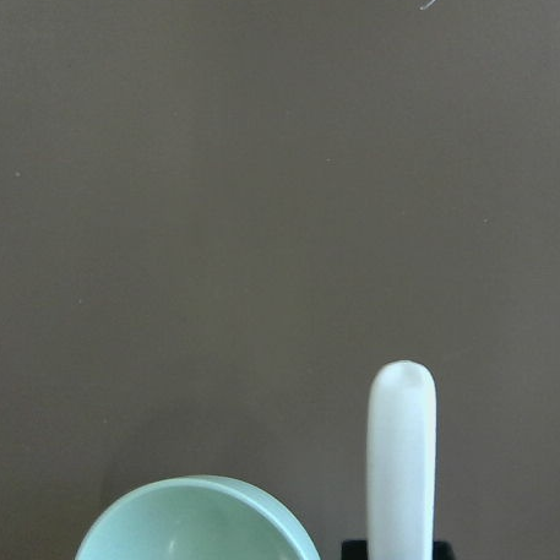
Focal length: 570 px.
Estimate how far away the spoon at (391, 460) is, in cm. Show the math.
Actual size ≈ 1.8 cm
Endpoints: (367, 460), (435, 460)
Apparent size = 435 − 367 = 68 px
Distance = focal length × actual size ÷ apparent size = 570 × 1.8 ÷ 68 = 15.1 cm
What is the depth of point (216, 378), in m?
0.33
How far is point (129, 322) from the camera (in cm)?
34.4
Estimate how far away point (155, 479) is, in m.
0.34
